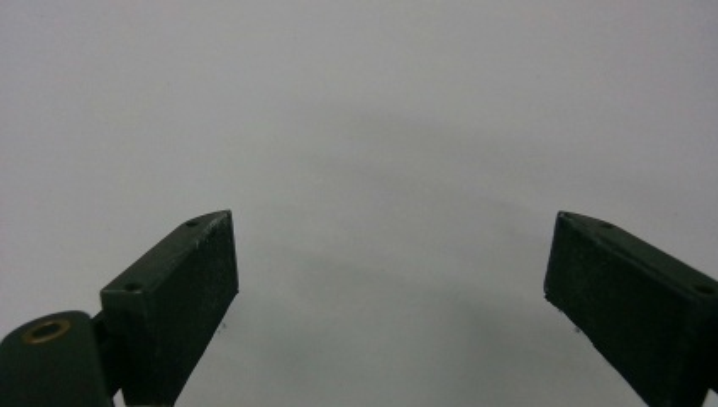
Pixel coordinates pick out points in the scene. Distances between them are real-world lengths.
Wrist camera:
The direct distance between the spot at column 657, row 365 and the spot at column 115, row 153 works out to 18cm.
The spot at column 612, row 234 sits 8cm from the camera.
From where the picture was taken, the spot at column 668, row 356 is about 6cm away.
